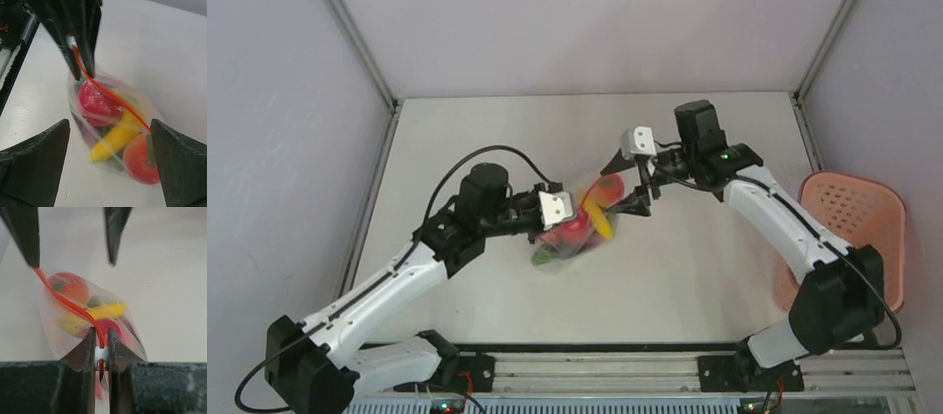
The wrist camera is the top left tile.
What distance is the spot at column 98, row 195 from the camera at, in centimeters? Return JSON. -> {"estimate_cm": 34.1}
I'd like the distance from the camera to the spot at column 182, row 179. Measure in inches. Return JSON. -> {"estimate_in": 3.3}
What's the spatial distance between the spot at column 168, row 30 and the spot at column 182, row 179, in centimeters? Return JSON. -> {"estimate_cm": 58.4}
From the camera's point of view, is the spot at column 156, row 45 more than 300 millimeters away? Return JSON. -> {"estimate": true}
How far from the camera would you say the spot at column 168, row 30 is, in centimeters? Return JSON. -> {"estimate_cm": 55.9}
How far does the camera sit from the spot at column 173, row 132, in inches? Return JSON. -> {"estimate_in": 4.2}
